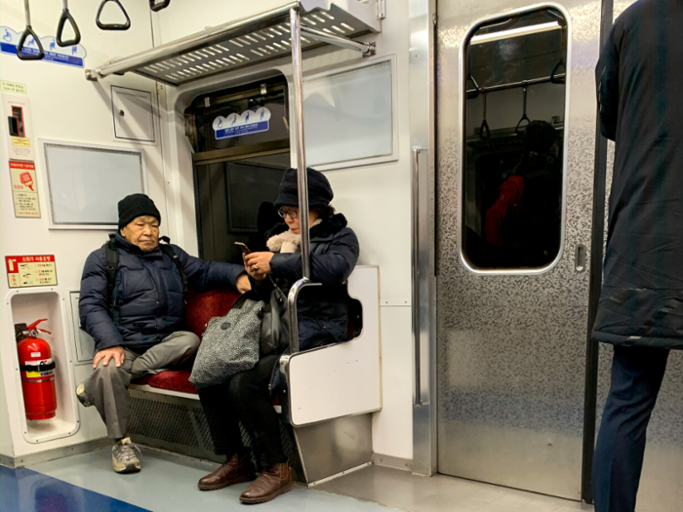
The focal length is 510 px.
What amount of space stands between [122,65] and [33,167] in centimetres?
81

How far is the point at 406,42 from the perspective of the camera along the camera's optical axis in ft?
8.54

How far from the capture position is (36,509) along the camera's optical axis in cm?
239

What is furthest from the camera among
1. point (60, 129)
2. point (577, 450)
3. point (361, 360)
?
point (60, 129)

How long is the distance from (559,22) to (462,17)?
1.49ft

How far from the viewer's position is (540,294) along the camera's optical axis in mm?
2311

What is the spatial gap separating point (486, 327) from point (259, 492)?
1.32 metres

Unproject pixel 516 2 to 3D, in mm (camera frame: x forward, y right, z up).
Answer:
(2299, 794, 1150)

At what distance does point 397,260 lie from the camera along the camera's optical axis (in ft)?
8.82

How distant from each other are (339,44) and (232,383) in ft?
5.77

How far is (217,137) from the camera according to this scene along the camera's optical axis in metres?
3.71

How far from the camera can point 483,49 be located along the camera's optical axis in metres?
2.41

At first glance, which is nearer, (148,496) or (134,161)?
(148,496)

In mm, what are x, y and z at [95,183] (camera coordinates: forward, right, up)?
(3330, -1617, 474)

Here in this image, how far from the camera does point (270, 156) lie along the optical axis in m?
3.47

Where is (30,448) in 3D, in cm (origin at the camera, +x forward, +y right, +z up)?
(297, -182, -113)

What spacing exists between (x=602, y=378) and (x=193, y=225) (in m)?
2.87

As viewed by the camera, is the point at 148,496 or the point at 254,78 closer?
the point at 148,496

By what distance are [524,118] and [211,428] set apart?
214 centimetres

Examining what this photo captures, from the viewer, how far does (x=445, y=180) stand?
8.36ft

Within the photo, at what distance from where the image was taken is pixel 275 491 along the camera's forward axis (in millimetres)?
2365

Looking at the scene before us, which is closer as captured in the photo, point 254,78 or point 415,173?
point 415,173

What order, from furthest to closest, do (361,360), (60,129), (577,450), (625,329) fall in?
(60,129), (361,360), (577,450), (625,329)
